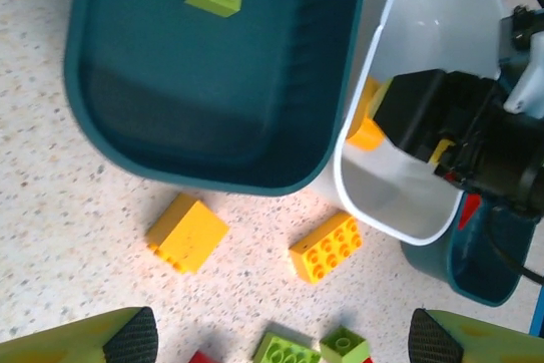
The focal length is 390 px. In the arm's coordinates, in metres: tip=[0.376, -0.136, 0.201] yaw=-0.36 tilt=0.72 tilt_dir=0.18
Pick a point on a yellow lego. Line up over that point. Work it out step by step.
Yellow lego: at (187, 233)
Spot straight below the gripper: (103, 210)
Gap right in the picture ≈ 0.042 m
Gap up in the picture ≈ -0.014 m
Picture right, in the arm's axes = (cos(yaw), sin(yaw)) = (cos(-0.36), sin(-0.36)) = (0.936, -0.352)
Picture up, in the arm's axes = (-sin(yaw), cos(yaw)) = (0.352, 0.936)
Move = gap right × picture right + gap up × picture up = 0.042 × (0.936, -0.352) + (-0.014) × (0.352, 0.936) = (0.034, -0.028) m
Target = tip + move = (0.376, -0.136) + (0.034, -0.028) = (0.410, -0.164) m
Distance to move = √(0.034² + (-0.028)²) = 0.044 m
Lined up before moving (within 0.02 m)? 0.044 ≥ 0.02, so no
